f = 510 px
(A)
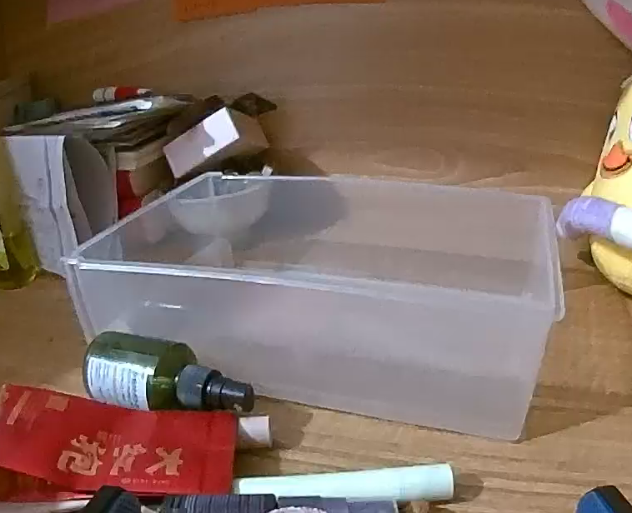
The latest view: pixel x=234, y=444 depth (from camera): 0.212 metres
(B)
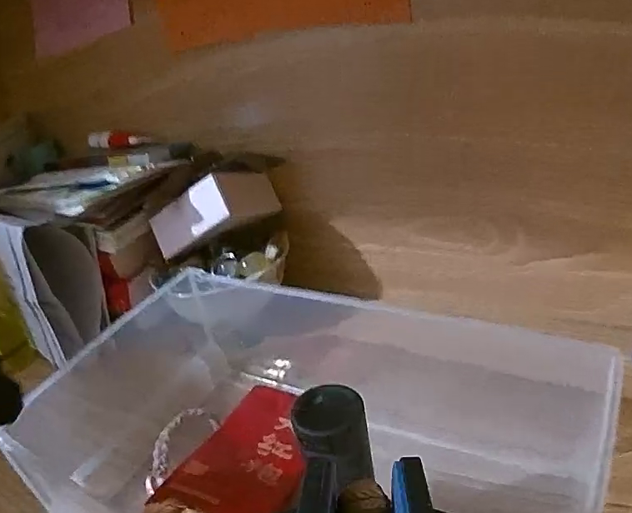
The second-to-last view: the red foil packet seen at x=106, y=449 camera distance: 0.204 metres
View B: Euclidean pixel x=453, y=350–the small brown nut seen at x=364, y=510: 0.148 metres
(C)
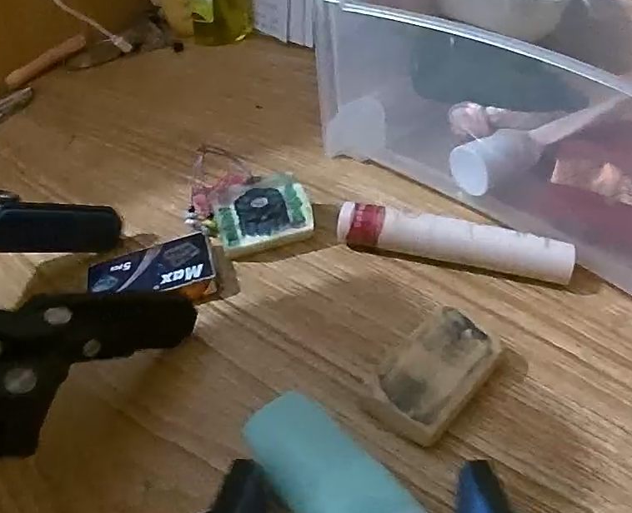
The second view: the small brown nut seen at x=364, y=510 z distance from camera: 0.107 metres
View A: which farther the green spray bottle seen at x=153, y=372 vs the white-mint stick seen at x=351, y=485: the green spray bottle
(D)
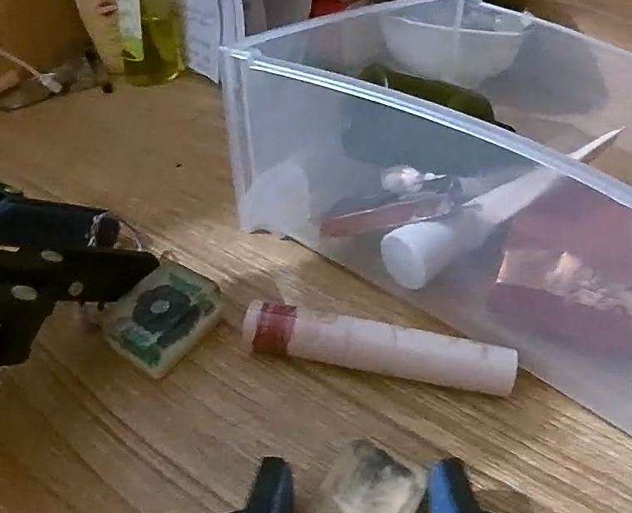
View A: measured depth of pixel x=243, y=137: 0.448 metres
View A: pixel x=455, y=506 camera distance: 0.188 metres
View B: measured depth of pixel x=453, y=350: 0.243 metres
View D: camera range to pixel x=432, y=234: 0.149 metres
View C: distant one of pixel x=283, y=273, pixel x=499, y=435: pixel x=283, y=273
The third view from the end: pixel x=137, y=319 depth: 0.287 metres
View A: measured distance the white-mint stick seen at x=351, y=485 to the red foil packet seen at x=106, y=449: 0.110 metres
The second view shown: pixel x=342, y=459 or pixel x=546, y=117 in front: pixel x=342, y=459
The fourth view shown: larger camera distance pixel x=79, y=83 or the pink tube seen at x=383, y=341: pixel x=79, y=83
